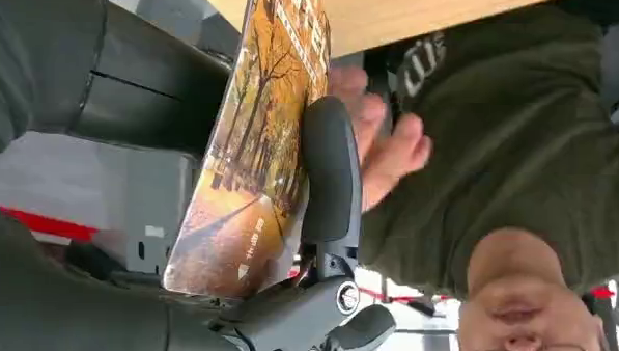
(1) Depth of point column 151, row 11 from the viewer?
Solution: The camera is 158.0 centimeters from point column 151, row 11.
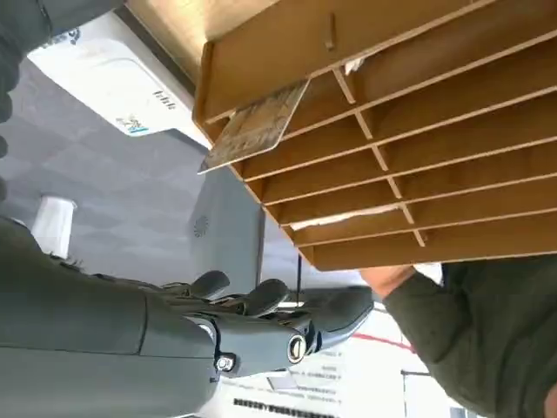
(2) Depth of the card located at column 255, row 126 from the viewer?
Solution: The camera is 19.3 centimeters from the card located at column 255, row 126.
